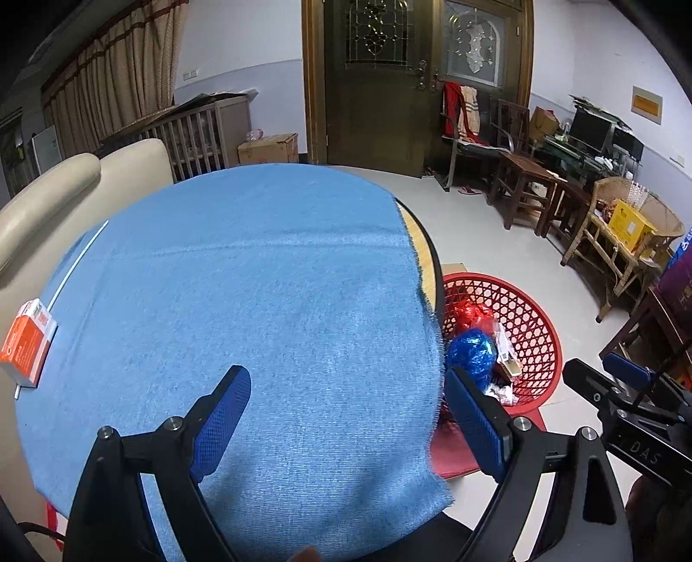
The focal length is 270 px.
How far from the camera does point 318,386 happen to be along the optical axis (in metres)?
0.22

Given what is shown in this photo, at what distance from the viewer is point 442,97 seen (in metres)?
1.81

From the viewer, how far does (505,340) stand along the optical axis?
0.35 m

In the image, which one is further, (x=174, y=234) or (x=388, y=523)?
(x=174, y=234)

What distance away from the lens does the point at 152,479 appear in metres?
0.14

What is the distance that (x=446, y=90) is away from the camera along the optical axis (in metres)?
1.73

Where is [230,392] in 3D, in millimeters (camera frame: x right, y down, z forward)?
(-43, 36, 90)

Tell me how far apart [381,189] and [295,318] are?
367mm

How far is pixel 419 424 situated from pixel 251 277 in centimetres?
25.3

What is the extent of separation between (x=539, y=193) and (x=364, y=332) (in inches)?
86.56

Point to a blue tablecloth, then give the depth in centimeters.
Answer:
(242, 294), 29.9 centimeters

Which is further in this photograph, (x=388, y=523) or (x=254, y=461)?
(x=254, y=461)

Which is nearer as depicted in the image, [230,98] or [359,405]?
[359,405]

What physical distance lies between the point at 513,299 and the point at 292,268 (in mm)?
356

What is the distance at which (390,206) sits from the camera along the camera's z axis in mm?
453

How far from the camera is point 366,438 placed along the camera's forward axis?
18.7 cm

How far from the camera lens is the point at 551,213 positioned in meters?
1.44

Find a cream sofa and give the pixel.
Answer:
(56,194)

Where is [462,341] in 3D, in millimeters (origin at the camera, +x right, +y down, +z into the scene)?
(159, 61, 334)
